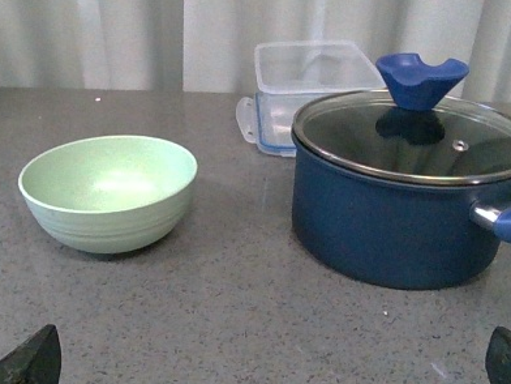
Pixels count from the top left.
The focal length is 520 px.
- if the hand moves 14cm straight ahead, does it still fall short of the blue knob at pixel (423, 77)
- yes
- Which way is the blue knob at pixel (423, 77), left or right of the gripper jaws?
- right
